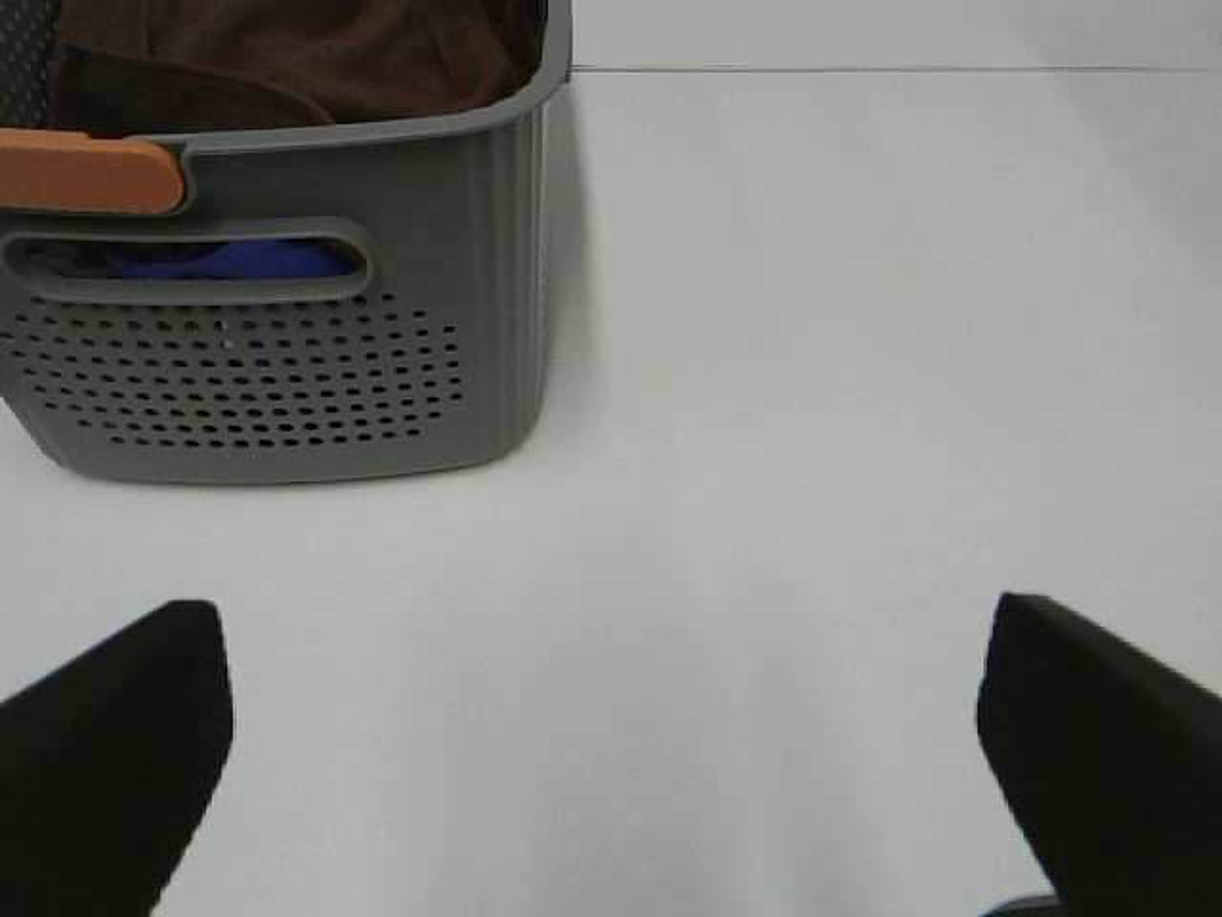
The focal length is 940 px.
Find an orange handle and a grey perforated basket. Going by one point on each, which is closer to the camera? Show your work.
Orange handle: pixel (86, 172), depth ~ 28.8 cm
Grey perforated basket: pixel (289, 365), depth ~ 37.1 cm
Depths: 28.8 < 37.1
Answer: orange handle
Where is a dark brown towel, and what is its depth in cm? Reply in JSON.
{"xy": [308, 58], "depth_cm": 51.4}
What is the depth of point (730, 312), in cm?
53.5
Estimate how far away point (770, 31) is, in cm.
75.4
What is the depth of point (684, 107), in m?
0.674
